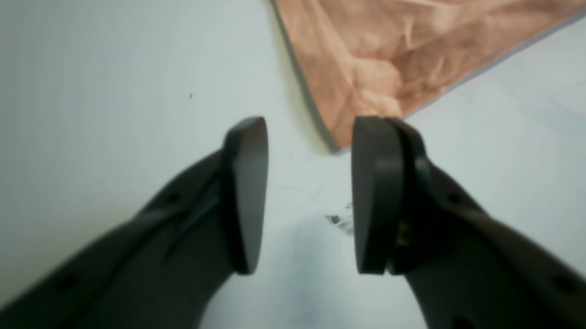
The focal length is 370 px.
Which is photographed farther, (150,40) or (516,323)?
(150,40)

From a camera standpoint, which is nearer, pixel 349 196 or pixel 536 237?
pixel 536 237

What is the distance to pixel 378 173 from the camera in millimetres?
84

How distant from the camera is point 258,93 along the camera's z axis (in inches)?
8.08

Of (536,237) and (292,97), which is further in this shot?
(292,97)

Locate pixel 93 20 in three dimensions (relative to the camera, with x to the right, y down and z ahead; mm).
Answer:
(-154, -113, 296)

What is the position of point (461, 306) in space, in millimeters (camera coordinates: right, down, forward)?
(35, 30, 74)

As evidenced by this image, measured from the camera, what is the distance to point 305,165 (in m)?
0.184

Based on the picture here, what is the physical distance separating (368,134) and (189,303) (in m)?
0.059

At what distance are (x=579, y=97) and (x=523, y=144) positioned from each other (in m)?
0.027

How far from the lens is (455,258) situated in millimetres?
75

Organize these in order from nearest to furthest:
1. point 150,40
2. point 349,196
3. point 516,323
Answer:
point 516,323
point 349,196
point 150,40

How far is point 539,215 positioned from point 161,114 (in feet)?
0.709

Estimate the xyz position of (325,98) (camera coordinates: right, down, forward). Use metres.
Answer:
(0.017, -0.033, 0.180)

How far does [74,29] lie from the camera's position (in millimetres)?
306

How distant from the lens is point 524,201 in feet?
0.453

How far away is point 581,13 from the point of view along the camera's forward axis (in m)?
0.137

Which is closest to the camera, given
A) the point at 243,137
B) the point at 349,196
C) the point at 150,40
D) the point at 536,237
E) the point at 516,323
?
the point at 516,323

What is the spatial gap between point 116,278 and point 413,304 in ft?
0.409

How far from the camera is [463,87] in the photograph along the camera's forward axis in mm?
155

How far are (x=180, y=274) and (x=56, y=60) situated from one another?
0.307 metres

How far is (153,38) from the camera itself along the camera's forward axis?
0.257 meters

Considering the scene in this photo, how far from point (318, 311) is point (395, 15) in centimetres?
14.4
